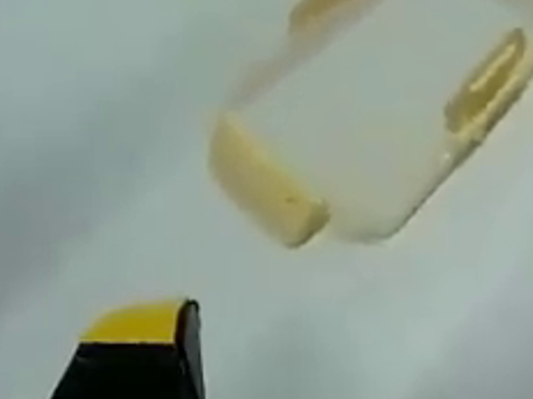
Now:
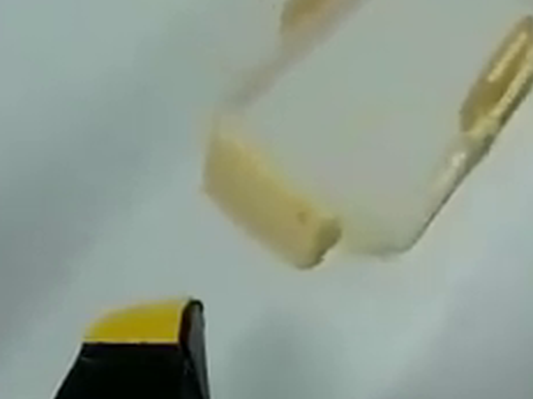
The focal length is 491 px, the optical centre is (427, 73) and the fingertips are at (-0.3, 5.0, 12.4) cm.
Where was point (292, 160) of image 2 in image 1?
[290, 151]
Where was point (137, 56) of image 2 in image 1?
[153, 51]
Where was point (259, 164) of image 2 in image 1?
[259, 155]
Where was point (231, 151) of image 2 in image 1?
[234, 140]
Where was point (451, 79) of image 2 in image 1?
[437, 86]
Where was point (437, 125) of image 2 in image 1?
[426, 128]
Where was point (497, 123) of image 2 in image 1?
[482, 128]
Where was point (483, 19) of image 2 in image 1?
[477, 31]
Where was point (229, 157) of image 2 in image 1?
[232, 146]
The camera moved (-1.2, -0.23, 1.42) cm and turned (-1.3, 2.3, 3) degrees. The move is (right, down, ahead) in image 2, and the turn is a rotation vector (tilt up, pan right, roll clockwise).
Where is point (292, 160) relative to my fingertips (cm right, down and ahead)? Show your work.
Match in image 1: (290, 151)
Lens distortion: small
Without the rotation = (290, 151) rotated by (1.3, -2.3, -3) degrees = (273, 148)
Parallax in x = 273 - 292 = -19 px
Pixels from centre = 273 - 427 = -154 px
Depth = (focal length * move right - pixels from centre * move ahead) / parallax = (491 * (-1.2) - (-154) * 1.42) / (-19) = (-589.2 - (-218.68)) / (-19) = -370.52 / (-19) = 19.5 cm
Right of the camera ≈ -5.6 cm
Down from the camera ≈ 3.6 cm
Offset = (right, down, depth) - fingertips = (-5.6, 3.6, 19.5) - (-0.3, 5.0, 12.4) = (-5.3, -1.4, 7.1) cm
Between the fingers? no
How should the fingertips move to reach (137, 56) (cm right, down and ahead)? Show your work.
Match in image 1: (153, 51)
Lens distortion: too large to triangulate
Depth ≈ 23.7 cm
Right of the camera ≈ -16.1 cm
Down from the camera ≈ -1.0 cm
Offset = (right, down, depth) - fingertips = (-16.1, -1.0, 23.7) - (-0.3, 5.0, 12.4) = (-15.8, -6.0, 11.3) cm
Between the fingers? no
